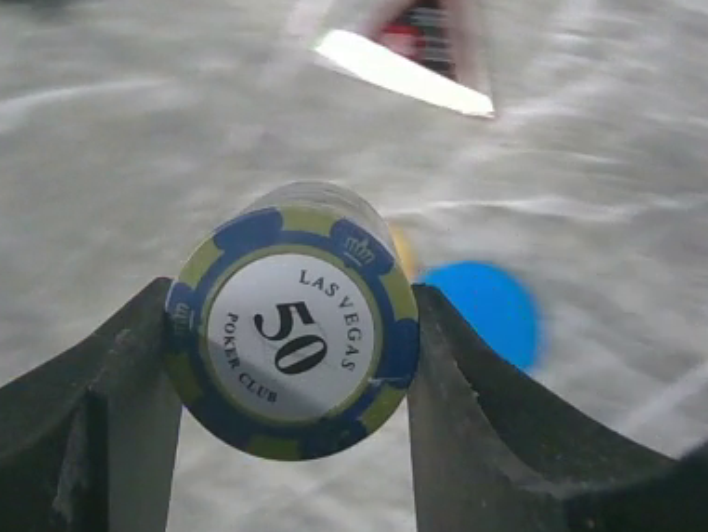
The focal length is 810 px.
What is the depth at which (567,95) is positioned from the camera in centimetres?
28.1

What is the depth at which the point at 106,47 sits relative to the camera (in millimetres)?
343

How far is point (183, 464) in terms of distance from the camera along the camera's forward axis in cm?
34.0

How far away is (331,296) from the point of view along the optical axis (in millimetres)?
124

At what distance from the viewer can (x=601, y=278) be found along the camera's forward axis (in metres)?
0.28

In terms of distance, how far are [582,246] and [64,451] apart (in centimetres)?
23.1

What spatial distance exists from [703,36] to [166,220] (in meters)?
0.22

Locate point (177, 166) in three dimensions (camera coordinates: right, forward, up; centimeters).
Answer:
(-7.4, 33.4, 4.2)

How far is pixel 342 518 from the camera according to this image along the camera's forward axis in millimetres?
317

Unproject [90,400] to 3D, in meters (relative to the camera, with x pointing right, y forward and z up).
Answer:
(-0.029, 0.089, -0.015)

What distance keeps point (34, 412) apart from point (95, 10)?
0.986ft

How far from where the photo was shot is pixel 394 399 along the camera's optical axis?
12.6 cm

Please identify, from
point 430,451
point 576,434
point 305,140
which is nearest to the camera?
point 576,434

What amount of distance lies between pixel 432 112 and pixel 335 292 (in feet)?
0.61

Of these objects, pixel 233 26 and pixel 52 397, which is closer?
pixel 52 397

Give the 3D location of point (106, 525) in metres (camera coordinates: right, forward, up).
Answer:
(-0.029, 0.095, -0.030)

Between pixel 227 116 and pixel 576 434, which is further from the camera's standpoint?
pixel 227 116

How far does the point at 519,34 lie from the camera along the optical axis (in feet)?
0.94

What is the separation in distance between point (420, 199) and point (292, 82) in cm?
7.0

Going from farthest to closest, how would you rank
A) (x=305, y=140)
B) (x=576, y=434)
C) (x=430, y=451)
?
(x=305, y=140)
(x=430, y=451)
(x=576, y=434)

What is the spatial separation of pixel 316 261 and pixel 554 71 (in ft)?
0.62

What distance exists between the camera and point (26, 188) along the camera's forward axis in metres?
0.36

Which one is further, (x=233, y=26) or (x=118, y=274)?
(x=118, y=274)
